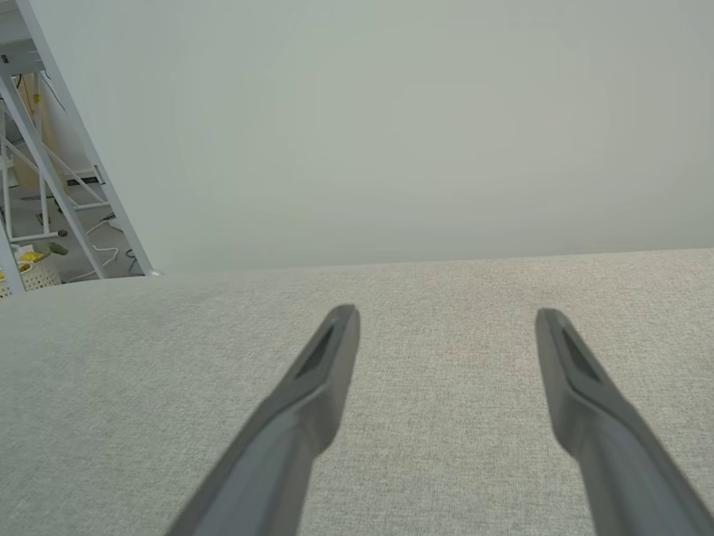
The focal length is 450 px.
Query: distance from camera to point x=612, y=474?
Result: 2.4 inches
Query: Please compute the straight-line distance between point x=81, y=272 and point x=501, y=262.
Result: 66.9 inches
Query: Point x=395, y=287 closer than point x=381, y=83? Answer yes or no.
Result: Yes
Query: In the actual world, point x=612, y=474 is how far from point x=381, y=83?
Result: 24.4 inches
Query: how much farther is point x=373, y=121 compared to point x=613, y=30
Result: 6.2 inches
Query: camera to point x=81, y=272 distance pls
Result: 68.2 inches
